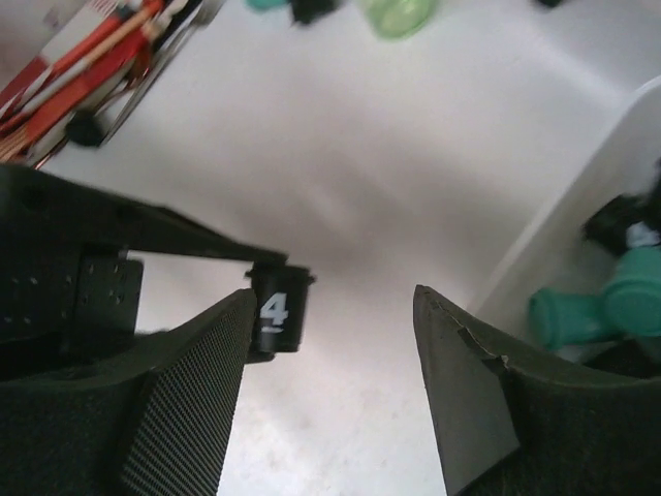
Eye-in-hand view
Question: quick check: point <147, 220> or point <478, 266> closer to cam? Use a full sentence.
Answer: When point <147, 220> and point <478, 266> are compared by distance to the camera, the closer is point <147, 220>.

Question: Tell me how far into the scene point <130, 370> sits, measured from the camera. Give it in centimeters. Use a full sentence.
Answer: Looking through the camera, point <130, 370> is about 7.7 cm away.

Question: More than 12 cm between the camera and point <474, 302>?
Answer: Yes.

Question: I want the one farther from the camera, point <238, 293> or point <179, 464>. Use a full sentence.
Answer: Depth comparison of point <238, 293> and point <179, 464>: the farther is point <238, 293>.

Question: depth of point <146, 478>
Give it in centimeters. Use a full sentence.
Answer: In camera coordinates, point <146, 478> has a depth of 7.2 cm.

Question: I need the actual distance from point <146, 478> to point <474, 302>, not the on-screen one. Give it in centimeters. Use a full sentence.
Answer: Point <146, 478> and point <474, 302> sit about 22.5 cm from each other.

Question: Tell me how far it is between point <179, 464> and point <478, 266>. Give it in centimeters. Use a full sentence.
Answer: distance from point <179, 464> to point <478, 266> is roughly 23.4 cm

